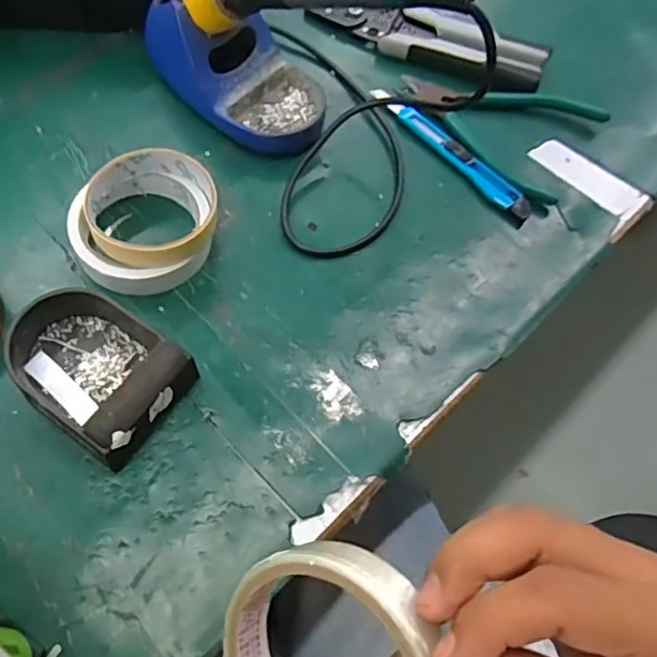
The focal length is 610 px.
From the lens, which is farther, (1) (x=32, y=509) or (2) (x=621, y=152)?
(2) (x=621, y=152)

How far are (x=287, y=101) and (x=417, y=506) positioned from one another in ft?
1.115

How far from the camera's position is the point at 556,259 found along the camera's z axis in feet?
1.430

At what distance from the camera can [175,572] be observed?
12.28 inches

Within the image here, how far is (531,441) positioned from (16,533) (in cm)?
146.7

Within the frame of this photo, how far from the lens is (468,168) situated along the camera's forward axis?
0.465 metres

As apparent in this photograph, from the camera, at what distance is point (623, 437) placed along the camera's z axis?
1.534m

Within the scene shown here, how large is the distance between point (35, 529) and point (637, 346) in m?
1.438

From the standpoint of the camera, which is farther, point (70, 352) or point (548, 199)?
point (548, 199)

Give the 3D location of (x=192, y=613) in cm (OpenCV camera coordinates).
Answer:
(-7.2, 15.0, 30.4)

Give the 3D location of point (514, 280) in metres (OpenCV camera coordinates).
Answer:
(0.120, -0.030, 0.427)

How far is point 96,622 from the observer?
0.972ft

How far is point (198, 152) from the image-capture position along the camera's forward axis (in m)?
0.452

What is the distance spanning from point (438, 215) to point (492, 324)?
90mm

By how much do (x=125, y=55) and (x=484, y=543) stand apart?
458 mm

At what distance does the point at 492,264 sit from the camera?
0.434 meters

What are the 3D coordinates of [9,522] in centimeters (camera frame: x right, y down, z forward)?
(-17.8, 10.8, 31.3)

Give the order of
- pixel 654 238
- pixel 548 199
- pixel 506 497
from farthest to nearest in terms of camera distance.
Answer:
pixel 506 497 → pixel 654 238 → pixel 548 199

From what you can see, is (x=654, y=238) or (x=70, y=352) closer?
(x=70, y=352)

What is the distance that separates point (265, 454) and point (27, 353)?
0.157m

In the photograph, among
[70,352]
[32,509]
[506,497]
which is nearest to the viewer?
[32,509]

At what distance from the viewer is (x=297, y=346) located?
0.386 m

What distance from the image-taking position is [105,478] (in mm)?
333
